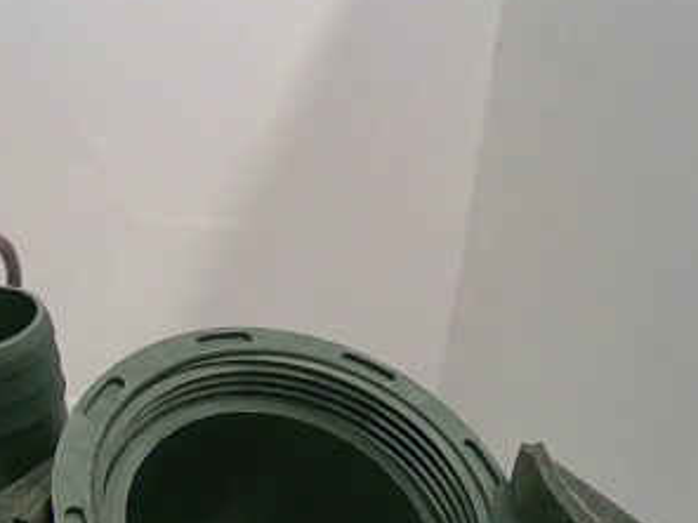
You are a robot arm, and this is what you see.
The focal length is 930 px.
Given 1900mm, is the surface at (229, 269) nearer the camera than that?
Yep
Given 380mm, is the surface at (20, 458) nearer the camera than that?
Yep
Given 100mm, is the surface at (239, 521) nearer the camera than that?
Nope
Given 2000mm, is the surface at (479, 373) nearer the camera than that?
Yep
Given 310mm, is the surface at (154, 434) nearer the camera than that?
Yep
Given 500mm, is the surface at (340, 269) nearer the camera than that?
Nope
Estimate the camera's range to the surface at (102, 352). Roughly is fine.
935mm
